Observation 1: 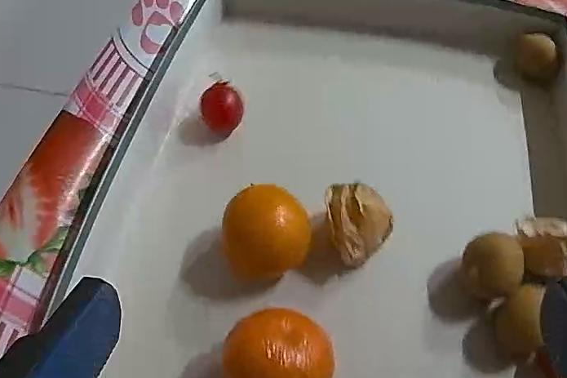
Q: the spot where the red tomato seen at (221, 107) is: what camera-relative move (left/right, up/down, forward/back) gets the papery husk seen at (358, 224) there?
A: left by 62 millimeters, up by 47 millimeters, forward by 44 millimeters
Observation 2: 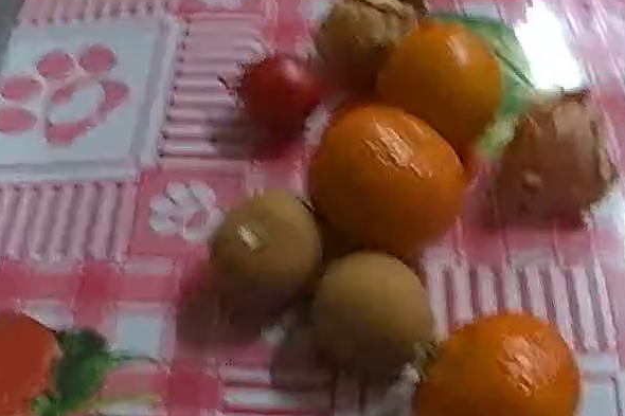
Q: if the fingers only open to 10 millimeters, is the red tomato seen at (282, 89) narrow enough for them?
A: no
